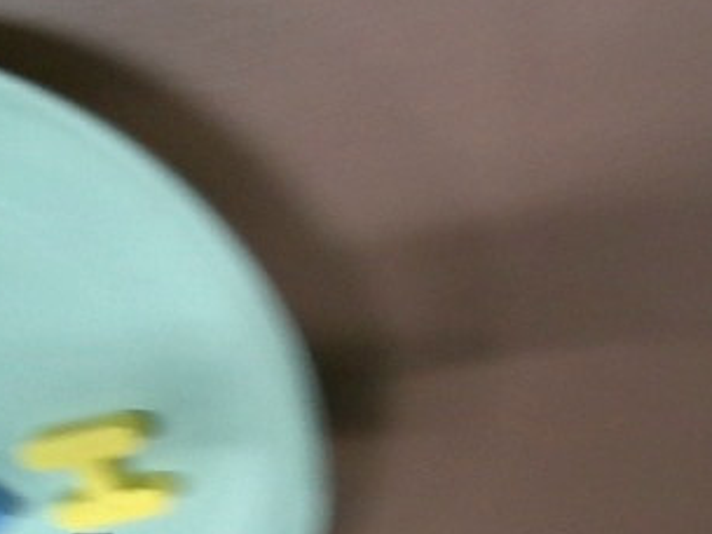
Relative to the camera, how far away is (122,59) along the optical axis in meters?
0.21

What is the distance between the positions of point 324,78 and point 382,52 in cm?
1.4

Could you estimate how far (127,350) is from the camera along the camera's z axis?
233 mm

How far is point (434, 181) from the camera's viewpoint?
0.21 m

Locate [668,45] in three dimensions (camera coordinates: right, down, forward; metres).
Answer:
(0.068, -0.048, 0.192)

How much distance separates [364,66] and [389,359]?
0.07m

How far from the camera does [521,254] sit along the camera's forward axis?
0.705 feet

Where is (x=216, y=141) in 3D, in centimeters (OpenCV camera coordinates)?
(-3.2, -2.9, 21.2)

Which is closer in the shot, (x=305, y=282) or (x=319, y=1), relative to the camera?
(x=319, y=1)

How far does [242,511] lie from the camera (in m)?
0.24

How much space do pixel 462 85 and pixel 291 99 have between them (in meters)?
0.04

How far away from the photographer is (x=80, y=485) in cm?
24.9

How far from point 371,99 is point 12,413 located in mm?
126

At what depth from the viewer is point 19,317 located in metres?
0.23

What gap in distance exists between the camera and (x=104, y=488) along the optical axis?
0.799 ft

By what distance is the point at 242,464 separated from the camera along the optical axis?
23.6cm

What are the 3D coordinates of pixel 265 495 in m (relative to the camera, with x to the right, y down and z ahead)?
(-0.022, 0.057, 0.232)

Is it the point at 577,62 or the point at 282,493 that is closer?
the point at 577,62

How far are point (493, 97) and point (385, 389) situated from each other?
8.0cm

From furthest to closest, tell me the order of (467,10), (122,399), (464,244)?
(122,399)
(464,244)
(467,10)

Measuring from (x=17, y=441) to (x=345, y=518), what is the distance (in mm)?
89

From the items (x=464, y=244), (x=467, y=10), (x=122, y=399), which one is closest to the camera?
(x=467, y=10)
